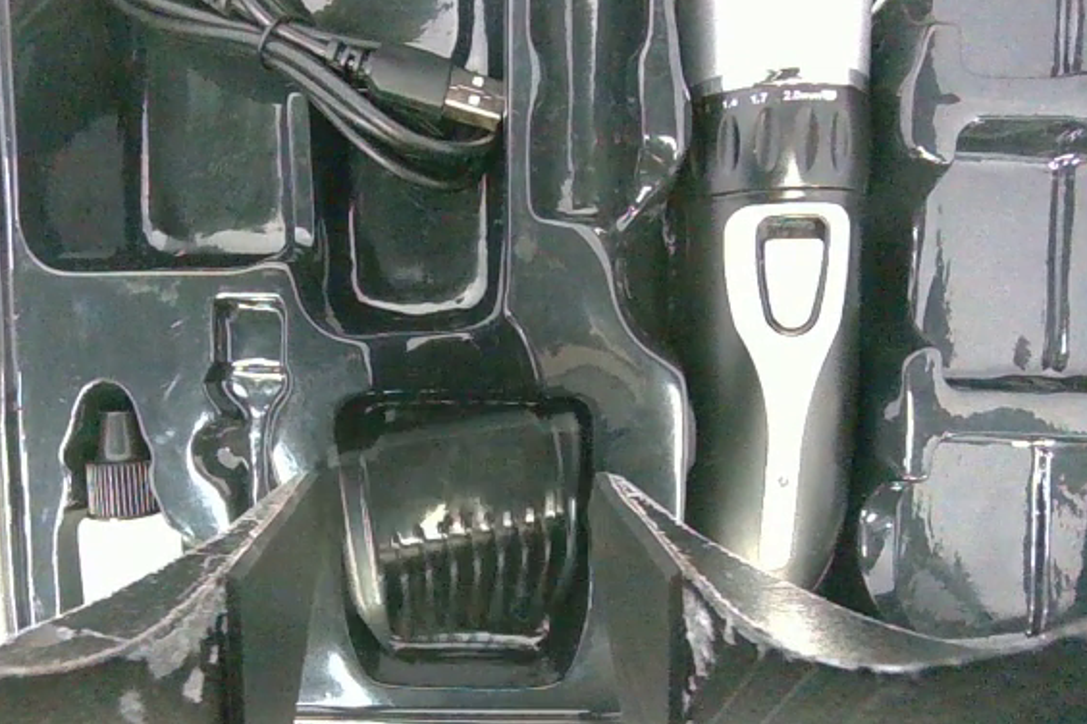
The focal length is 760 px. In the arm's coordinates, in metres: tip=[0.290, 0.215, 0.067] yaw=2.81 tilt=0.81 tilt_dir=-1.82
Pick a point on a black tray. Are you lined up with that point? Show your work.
Black tray: pixel (993, 312)
Spot straight below the gripper: (462, 488)
Gap right in the image ≈ 0.107 m
Gap up in the image ≈ 0.035 m
Image right, in the arm's axes = (cos(yaw), sin(yaw)) = (cos(2.81), sin(2.81)) = (-0.946, 0.326)
Image up, in the arm's axes = (-sin(yaw), cos(yaw)) = (-0.326, -0.946)
Move = gap right * image right + gap up * image up = 0.107 * (-0.946, 0.326) + 0.035 * (-0.326, -0.946) = (-0.113, 0.002) m
New position = tip + move = (0.290, 0.215) + (-0.113, 0.002) = (0.177, 0.217) m
Length of the move = sqrt((-0.113)^2 + 0.002^2) = 0.113 m
Lined up (within 0.02 m)? 0.113 >= 0.02, so no
